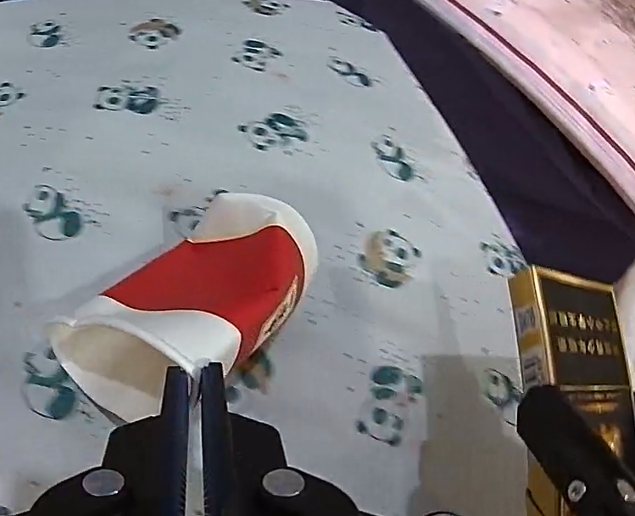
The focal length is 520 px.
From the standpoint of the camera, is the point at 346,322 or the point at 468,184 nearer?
the point at 346,322

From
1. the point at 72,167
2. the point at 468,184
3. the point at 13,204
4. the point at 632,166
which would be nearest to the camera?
the point at 13,204

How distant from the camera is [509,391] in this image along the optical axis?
0.785 ft

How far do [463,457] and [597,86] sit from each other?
32.7 cm

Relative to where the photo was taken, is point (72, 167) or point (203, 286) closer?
point (203, 286)

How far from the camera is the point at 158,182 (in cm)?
24.1

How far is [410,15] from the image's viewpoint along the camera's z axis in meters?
0.57

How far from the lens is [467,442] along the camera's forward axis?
0.22 meters

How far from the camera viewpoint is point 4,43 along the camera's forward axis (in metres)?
0.27

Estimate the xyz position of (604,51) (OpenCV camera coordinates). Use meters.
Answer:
(0.323, -0.212, 0.473)

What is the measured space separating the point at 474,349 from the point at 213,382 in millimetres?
168

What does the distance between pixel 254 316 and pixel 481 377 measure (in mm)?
139

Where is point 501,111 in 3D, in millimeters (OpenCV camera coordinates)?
(217, -161, 557)

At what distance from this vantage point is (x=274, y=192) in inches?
10.21

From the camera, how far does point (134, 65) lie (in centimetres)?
28.2

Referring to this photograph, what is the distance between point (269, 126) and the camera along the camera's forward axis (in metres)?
0.28

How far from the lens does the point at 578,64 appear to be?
1.263 feet

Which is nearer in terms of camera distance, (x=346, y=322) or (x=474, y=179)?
(x=346, y=322)

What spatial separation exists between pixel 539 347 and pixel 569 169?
44.0 centimetres

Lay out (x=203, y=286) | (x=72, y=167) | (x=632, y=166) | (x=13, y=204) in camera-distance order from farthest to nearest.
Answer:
(x=632, y=166) > (x=72, y=167) > (x=13, y=204) > (x=203, y=286)

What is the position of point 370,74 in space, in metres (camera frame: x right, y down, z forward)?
(0.041, -0.126, 0.350)

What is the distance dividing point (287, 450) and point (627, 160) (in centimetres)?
35.3

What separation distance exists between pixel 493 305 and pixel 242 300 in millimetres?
165
